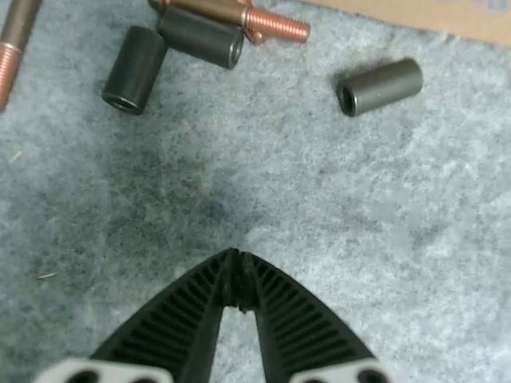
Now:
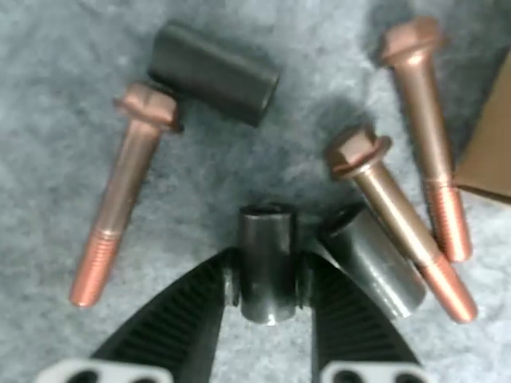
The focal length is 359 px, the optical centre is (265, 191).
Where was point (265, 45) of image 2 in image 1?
out of view
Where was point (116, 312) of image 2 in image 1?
[17, 115]
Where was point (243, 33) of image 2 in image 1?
out of view
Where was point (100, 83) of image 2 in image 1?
out of view
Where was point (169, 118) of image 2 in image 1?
out of view
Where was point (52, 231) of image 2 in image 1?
out of view
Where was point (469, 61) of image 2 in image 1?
out of view
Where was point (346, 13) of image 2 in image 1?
out of view
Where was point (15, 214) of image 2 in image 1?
out of view
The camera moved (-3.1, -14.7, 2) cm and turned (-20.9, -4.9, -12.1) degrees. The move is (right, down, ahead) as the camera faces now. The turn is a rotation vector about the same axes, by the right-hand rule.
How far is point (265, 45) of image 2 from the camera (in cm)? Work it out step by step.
Match in image 1: out of view, so can't triangulate
Depth by eye: about 10.1 cm
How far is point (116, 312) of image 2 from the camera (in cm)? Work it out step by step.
Match in image 1: (17, 115)
Lens distortion: small
With the camera's turn undone = (17, 115) rotated by (20.9, 4.9, 12.1) degrees = (57, -89)
Shift in y = -89 - 312 = -401 px
Pixels from centre = -89 - 191 = -280 px
Depth = (focal length * move down - pixels from centre * move ahead) / shift = (359 * (-14.7) - (-280) * 2) / (-401) = (-5277.3 - (-560)) / (-401) = -4717.3 / (-401) = 11.8 cm
